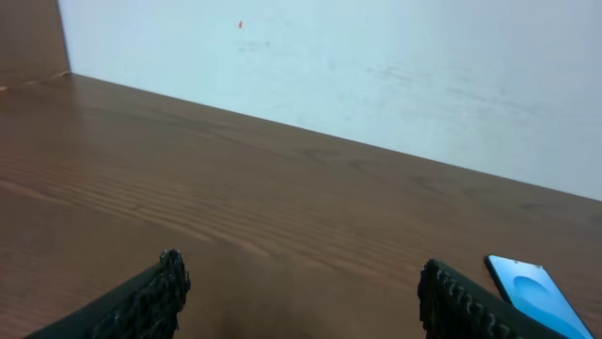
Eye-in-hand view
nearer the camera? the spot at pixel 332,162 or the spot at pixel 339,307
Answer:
the spot at pixel 339,307
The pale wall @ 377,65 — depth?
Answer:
54.6 centimetres
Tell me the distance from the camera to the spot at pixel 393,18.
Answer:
50.7 centimetres
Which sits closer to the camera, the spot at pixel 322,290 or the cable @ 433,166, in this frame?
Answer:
The camera can't see the cable from here.
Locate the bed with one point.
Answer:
I can't answer that: there isn't a bed in the photo.
